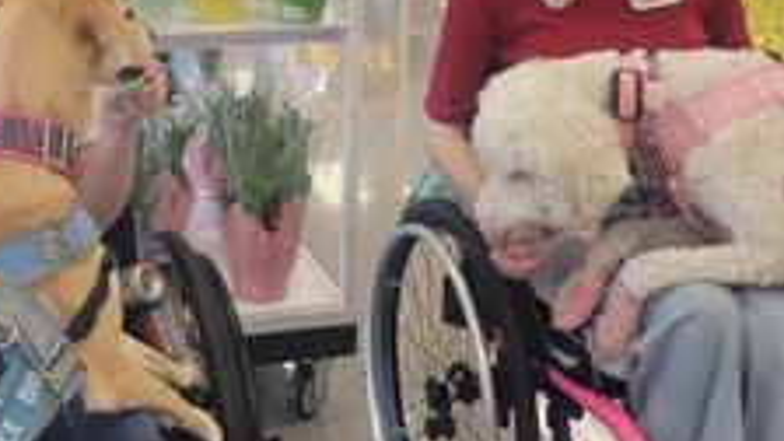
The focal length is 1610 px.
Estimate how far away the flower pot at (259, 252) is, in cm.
321.3
